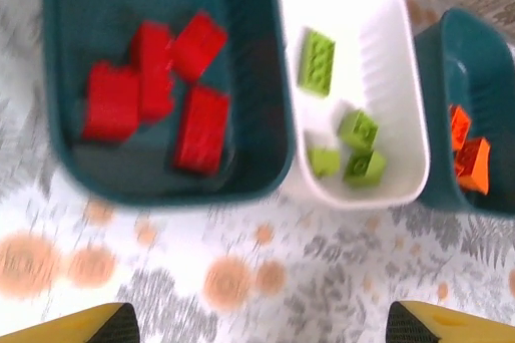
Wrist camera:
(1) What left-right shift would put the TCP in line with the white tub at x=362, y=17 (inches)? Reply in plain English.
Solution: About 4.6 inches right.
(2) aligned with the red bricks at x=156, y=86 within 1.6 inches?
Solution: No
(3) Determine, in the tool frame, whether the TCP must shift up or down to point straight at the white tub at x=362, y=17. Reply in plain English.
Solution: Move up.
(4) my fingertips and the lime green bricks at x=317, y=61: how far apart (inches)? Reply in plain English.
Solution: The gap is 13.4 inches.
